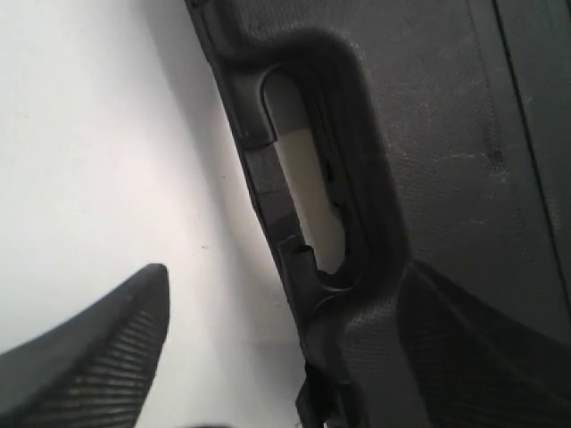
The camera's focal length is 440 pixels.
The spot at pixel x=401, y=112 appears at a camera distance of 17 centimetres.
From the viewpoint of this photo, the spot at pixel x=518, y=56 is 19 centimetres away.
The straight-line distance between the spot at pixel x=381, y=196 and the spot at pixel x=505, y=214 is 6 centimetres.
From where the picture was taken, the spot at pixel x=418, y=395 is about 18 centimetres away.
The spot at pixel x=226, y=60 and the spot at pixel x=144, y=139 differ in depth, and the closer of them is the spot at pixel x=226, y=60.
